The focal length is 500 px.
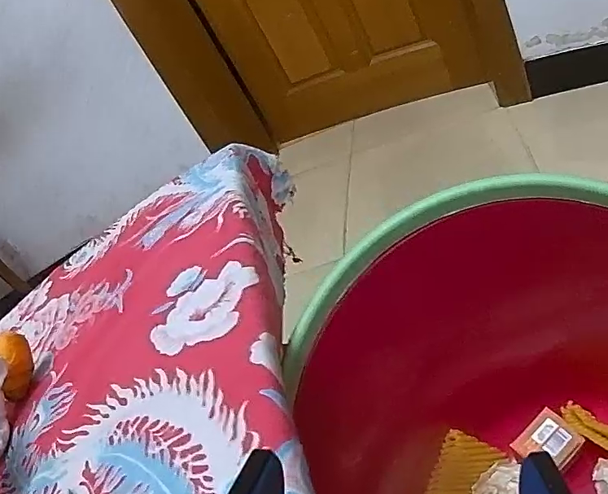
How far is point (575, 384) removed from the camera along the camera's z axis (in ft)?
1.095

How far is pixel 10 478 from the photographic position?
0.275m

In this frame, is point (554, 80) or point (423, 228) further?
point (554, 80)

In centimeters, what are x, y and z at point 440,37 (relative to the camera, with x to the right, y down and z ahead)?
(40.6, -69.1, 148.2)

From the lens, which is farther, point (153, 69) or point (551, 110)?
point (153, 69)

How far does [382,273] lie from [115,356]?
0.576 feet

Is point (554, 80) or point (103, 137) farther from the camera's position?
point (103, 137)

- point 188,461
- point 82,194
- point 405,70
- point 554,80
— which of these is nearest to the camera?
point 188,461

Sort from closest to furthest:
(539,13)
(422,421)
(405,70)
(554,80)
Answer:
(422,421) → (539,13) → (554,80) → (405,70)

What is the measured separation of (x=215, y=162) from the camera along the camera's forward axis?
449 millimetres

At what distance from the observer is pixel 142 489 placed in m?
0.204

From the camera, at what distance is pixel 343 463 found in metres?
0.284

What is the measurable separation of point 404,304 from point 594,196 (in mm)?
132

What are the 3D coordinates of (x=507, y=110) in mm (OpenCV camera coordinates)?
(573, -419, 1346)

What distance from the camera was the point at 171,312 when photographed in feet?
0.981

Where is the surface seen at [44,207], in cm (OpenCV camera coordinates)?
(-103.8, -19.0, 180.0)

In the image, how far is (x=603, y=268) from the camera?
24.8 cm

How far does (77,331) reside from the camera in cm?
36.0

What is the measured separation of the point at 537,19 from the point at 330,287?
1276 mm

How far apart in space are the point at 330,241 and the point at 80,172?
102.1 cm

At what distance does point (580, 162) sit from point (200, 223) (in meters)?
1.005

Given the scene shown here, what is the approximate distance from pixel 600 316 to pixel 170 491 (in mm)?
269

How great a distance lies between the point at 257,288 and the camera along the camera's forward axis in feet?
0.895
